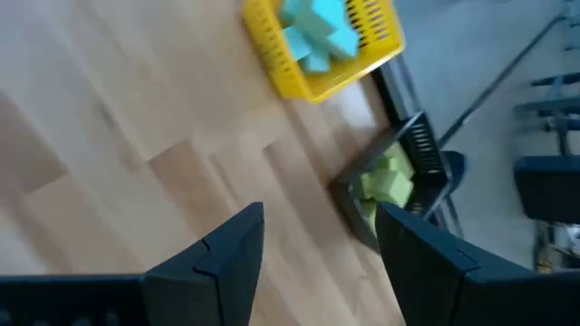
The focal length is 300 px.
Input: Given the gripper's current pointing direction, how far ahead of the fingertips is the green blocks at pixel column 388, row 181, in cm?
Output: Roughly 18.5 cm ahead of the tips.
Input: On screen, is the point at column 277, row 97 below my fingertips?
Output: No.
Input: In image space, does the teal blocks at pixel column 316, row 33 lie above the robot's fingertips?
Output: Yes.
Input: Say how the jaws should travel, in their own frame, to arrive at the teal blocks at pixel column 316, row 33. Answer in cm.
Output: It's 0.9 cm right, 7.3 cm up and 20.3 cm forward.
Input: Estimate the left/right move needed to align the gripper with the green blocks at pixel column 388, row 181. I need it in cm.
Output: Around 8.6 cm right.
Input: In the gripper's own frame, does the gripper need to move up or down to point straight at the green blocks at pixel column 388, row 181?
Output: Go down.
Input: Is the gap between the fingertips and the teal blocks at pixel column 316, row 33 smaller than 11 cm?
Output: no
